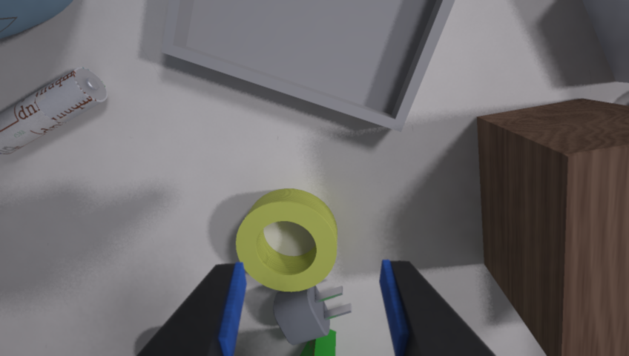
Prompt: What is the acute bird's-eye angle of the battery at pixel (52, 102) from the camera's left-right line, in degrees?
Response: 26 deg

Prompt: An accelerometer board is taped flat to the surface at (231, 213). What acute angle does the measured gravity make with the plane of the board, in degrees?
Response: 90 deg

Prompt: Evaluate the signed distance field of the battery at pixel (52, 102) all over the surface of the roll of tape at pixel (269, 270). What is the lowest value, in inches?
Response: 3.6 in

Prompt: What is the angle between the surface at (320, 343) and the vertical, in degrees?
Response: 0 deg

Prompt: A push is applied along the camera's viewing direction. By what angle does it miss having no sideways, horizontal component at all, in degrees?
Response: 20 deg

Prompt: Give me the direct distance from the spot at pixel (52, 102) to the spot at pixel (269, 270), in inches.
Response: 5.2 in

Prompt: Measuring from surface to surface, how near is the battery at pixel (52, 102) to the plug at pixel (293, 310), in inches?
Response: 5.4 in

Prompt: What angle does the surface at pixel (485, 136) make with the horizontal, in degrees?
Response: 90 deg

